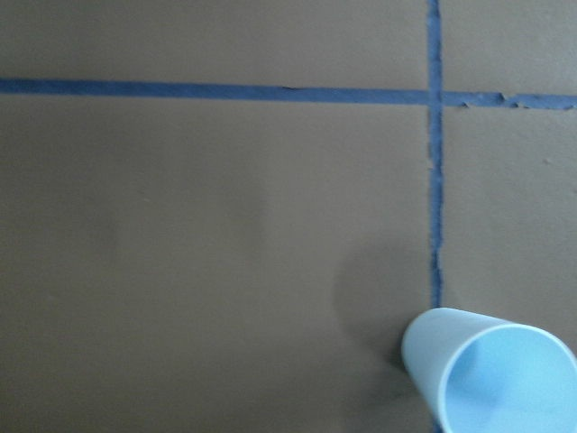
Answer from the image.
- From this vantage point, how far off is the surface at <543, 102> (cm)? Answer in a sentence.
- The camera is separated from the surface at <543, 102> by 28.9 centimeters.
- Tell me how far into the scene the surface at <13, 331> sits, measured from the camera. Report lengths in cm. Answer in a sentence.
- Seen from the camera, the surface at <13, 331> lies at a depth of 27.1 centimeters.
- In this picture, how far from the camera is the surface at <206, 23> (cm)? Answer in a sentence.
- The depth of the surface at <206, 23> is 27.4 centimeters.
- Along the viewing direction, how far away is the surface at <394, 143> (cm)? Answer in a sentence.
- The range from the camera to the surface at <394, 143> is 28.4 centimeters.
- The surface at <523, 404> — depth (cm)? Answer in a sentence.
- From the viewpoint of this photo, the surface at <523, 404> is 23.9 centimeters away.
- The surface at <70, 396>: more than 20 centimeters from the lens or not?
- yep
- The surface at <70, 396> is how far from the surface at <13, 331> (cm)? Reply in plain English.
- Straight-line distance, the surface at <13, 331> to the surface at <70, 396>: 5.6 centimeters.
